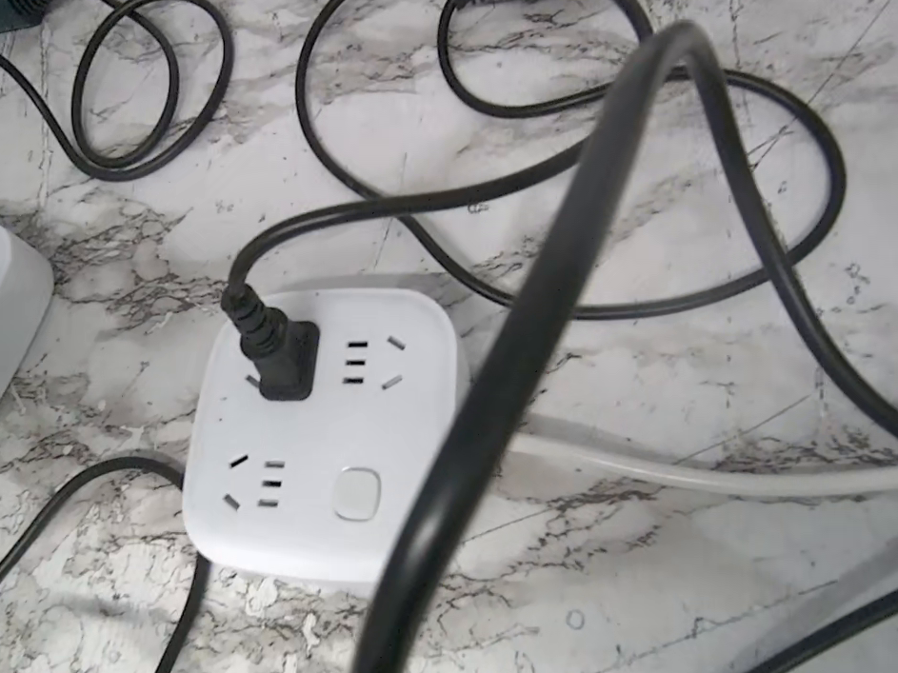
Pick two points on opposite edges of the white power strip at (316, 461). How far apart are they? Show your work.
Actual size: about 9.9 cm
Edges: (295, 579), (348, 288)
Size in the image = sqrt((348 - 295)^2 + (579 - 288)^2) = 296 px
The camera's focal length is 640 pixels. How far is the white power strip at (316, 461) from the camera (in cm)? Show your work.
Depth = focal length * actual size / size in the image = 640 * 9.9 / 296 = 21.4 cm
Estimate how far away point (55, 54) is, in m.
0.39
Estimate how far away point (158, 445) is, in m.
0.28
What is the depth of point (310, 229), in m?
0.28
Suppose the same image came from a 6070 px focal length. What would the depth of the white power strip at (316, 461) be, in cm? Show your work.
Depth = focal length * actual size / size in the image = 6070 * 9.9 / 296 = 203.0 cm
